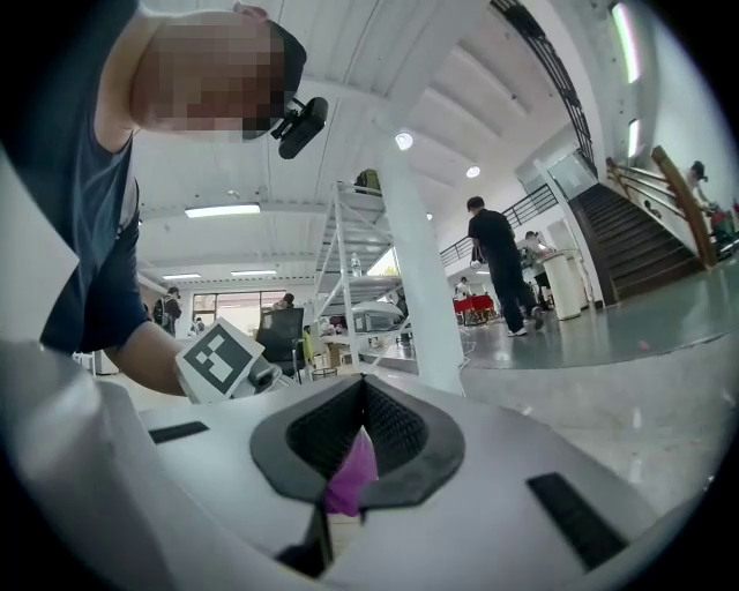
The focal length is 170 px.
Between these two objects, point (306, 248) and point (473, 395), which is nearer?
point (473, 395)

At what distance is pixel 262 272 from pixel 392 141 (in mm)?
4439

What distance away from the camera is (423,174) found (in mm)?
5393

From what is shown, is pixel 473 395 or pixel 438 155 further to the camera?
pixel 438 155

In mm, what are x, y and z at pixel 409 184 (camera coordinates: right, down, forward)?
(352, -933, 1352)

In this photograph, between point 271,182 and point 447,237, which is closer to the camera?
point 271,182

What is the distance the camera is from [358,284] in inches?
53.56

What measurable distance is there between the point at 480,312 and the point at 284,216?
5.093m

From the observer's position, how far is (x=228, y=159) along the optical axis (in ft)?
5.108

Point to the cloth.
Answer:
(350, 481)

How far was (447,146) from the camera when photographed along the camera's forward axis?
171.36 inches

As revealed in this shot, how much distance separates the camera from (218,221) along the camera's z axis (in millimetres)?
2558

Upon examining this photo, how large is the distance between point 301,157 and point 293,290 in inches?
171.58

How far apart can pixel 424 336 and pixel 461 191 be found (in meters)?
7.969

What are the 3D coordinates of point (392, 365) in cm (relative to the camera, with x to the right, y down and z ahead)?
(24.9, 79.2, 177.4)

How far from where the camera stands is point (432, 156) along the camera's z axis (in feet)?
15.069

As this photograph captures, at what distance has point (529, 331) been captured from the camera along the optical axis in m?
1.397

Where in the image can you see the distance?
[499,267]

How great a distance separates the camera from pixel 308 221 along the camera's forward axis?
3221mm
